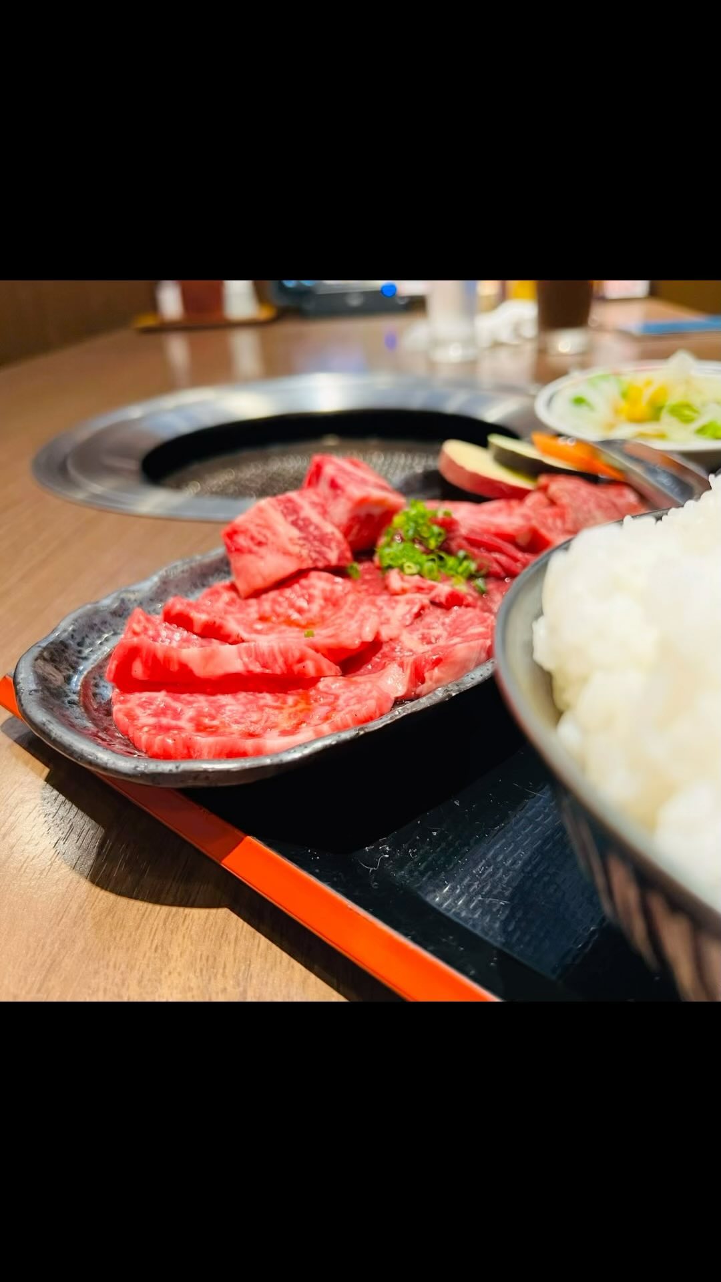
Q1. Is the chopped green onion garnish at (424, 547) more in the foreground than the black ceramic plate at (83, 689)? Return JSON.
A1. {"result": false}

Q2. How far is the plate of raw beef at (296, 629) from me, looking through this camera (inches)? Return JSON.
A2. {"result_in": 14.7}

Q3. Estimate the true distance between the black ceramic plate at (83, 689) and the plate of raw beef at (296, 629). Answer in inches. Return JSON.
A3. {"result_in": 2.9}

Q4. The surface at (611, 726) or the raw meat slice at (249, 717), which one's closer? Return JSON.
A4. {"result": "surface at (611, 726)"}

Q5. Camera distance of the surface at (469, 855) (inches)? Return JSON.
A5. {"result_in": 11.5}

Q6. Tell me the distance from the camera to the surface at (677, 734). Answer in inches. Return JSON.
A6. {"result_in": 8.4}

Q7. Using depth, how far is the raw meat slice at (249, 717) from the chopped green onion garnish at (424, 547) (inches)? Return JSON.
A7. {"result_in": 4.6}

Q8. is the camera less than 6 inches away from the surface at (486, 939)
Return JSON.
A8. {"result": false}

